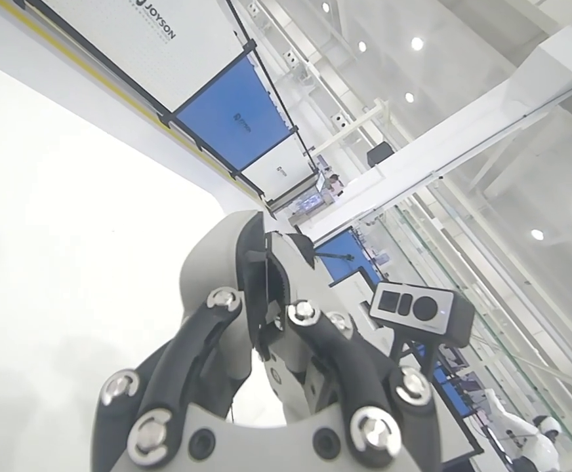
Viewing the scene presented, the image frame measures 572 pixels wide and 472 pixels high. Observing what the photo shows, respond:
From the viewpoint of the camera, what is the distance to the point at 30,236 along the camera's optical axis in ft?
0.83

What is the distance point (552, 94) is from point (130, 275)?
2.74m

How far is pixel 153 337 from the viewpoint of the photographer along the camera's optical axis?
1.092 feet

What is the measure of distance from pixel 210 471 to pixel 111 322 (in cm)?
28.3

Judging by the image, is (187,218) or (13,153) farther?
(187,218)

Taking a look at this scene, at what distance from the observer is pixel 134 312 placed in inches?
12.91

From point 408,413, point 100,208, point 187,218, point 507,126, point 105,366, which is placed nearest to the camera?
point 408,413

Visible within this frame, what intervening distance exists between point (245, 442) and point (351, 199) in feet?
9.73

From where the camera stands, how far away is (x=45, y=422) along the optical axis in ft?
0.63

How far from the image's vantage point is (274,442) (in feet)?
0.22

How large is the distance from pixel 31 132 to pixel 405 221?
5040 mm

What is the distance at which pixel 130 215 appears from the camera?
1.357 feet

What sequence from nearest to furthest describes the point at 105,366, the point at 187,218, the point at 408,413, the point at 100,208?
the point at 408,413 < the point at 105,366 < the point at 100,208 < the point at 187,218

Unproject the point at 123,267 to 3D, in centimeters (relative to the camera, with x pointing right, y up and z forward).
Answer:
(-19.6, -3.8, 34.8)

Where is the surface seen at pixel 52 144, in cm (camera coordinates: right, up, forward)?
(-28.3, 11.1, 33.6)

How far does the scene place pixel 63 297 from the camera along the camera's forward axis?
25.6 centimetres

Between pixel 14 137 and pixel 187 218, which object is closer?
pixel 14 137

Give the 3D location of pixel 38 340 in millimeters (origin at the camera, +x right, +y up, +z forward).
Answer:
(-194, -82, 218)

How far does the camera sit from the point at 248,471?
0.201 feet

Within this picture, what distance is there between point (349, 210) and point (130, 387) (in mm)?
2955

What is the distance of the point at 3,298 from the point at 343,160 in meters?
4.82

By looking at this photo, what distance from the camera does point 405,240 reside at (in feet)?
16.02
